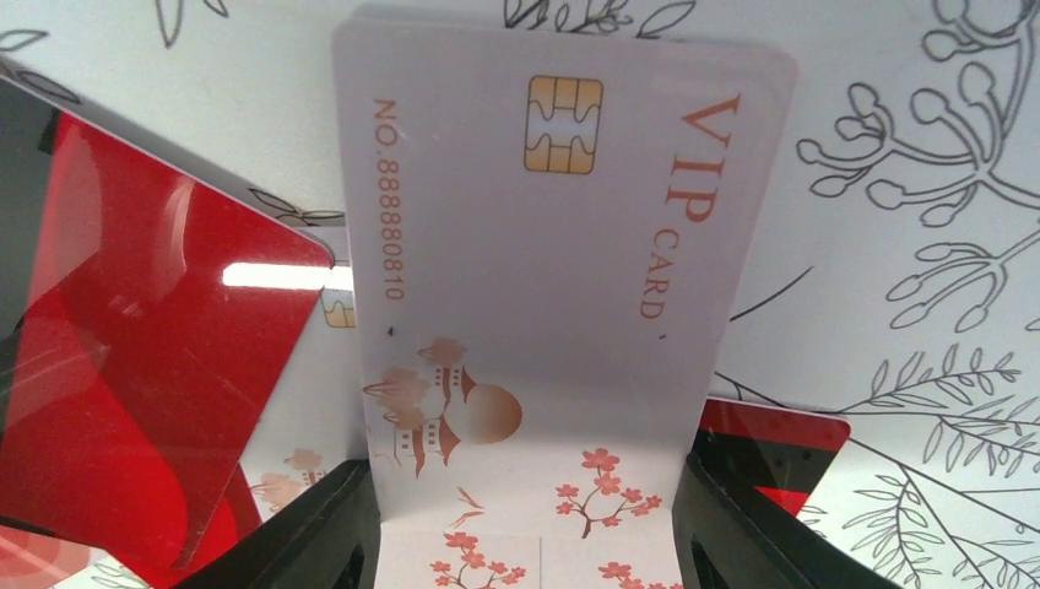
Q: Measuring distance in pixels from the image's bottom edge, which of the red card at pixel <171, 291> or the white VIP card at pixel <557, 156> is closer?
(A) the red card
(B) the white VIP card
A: A
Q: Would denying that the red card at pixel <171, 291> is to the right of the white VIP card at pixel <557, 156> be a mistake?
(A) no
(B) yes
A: A
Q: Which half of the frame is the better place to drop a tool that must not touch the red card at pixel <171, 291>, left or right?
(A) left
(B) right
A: B
